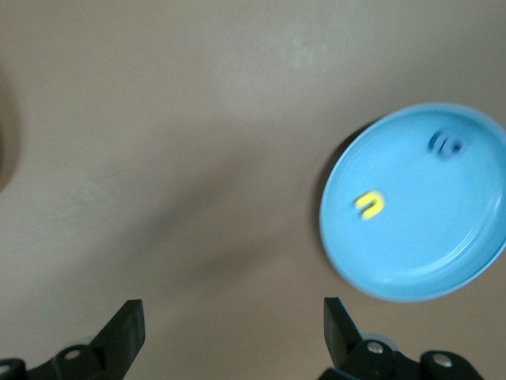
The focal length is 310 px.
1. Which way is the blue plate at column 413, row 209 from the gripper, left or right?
right
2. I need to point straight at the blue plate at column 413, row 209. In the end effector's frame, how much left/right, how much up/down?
0.178 m right, then 0.023 m up
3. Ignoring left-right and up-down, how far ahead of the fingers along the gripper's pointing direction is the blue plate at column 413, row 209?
around 0.156 m
